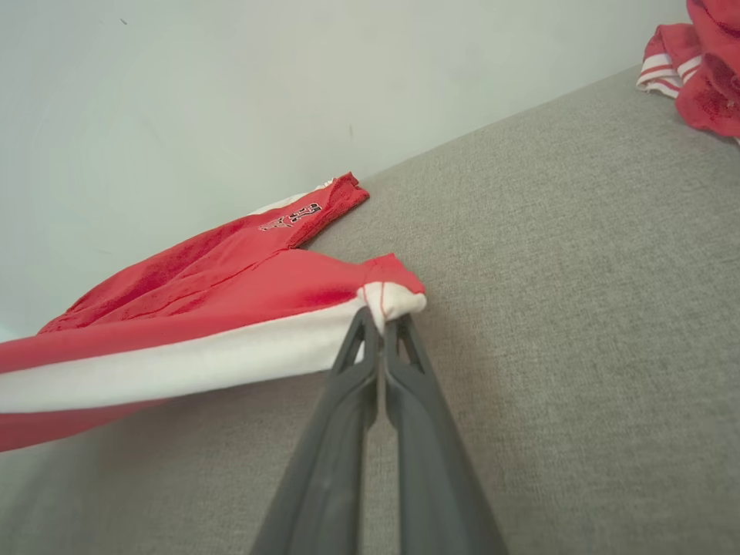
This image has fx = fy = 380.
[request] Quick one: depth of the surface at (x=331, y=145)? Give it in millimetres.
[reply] Around 560 millimetres.
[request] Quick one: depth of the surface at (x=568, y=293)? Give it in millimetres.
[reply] Around 163 millimetres.
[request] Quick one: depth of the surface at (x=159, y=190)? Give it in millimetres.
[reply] Around 654 millimetres.
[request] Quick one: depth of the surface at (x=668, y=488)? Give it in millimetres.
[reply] Around 101 millimetres.
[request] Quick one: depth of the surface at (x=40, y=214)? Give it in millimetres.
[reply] Around 728 millimetres.
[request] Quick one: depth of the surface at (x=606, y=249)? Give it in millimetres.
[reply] Around 169 millimetres.
